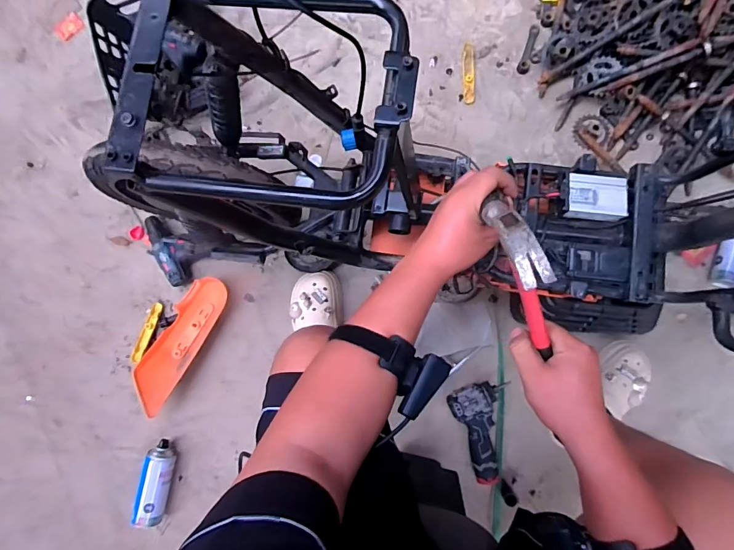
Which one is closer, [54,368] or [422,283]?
[422,283]

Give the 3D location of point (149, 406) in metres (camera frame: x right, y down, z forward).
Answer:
(-0.488, 0.295, 0.922)

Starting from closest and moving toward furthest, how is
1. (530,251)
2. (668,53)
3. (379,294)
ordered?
1. (530,251)
2. (379,294)
3. (668,53)

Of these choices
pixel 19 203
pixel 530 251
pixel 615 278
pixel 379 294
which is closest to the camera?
pixel 530 251

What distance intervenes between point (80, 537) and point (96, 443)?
243 millimetres

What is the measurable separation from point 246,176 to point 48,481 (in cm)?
93.6

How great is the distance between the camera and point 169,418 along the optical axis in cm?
97.1

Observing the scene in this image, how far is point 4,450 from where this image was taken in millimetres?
969

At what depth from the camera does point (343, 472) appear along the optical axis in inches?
14.16

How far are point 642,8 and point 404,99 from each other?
3.018 ft

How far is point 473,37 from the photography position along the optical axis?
1031 millimetres

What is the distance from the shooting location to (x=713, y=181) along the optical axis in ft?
3.130

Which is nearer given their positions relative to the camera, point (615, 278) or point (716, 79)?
point (615, 278)

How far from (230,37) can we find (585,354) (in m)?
0.517

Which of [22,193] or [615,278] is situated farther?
[22,193]

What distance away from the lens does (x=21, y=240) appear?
3.336 ft

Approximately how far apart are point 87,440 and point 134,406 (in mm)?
152

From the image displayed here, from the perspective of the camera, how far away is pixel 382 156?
377 mm

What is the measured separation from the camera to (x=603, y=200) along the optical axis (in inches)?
27.09

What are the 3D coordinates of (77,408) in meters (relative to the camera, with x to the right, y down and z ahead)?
(-0.697, 0.322, 0.990)

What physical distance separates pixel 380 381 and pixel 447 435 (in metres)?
0.678

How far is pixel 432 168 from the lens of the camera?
2.397 feet

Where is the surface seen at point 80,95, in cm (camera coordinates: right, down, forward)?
(-78.4, -49.1, 112.5)
